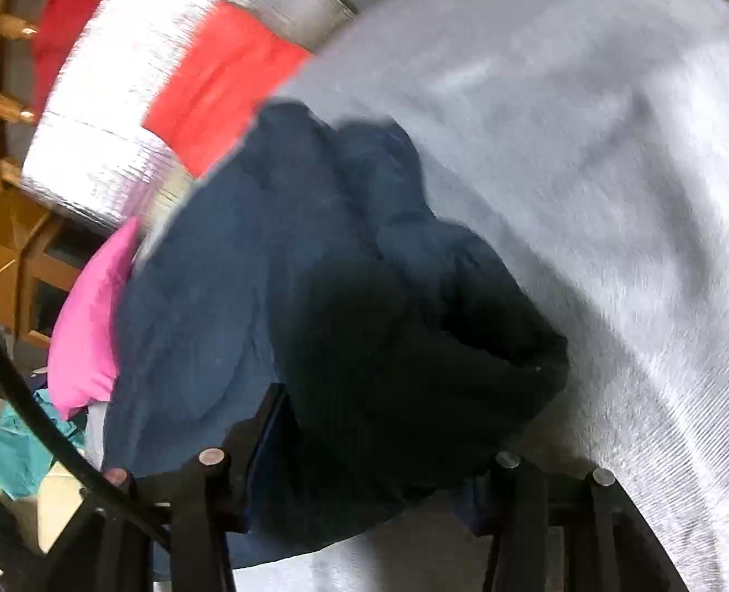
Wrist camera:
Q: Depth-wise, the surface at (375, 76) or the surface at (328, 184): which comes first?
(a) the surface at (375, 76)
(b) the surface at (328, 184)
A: b
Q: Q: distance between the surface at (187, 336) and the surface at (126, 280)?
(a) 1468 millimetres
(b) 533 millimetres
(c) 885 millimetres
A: b
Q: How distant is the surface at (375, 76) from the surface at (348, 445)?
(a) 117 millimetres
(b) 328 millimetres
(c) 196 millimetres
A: b
